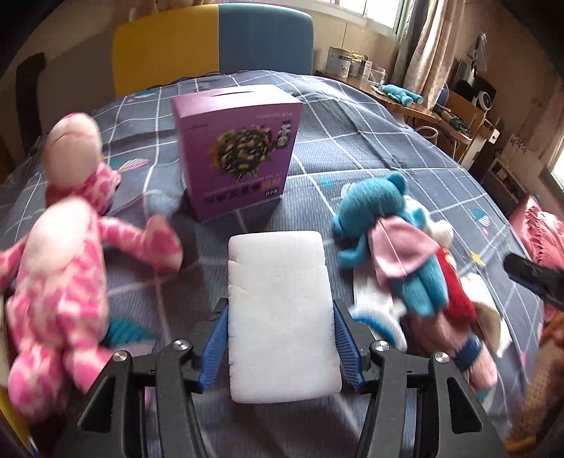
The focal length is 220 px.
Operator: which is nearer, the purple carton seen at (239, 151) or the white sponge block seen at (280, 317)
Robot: The white sponge block.
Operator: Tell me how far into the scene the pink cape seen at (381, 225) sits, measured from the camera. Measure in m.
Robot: 0.178 m.
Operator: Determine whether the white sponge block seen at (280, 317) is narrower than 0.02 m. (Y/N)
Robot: N.
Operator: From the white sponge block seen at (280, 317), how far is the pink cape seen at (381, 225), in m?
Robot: 0.128 m.
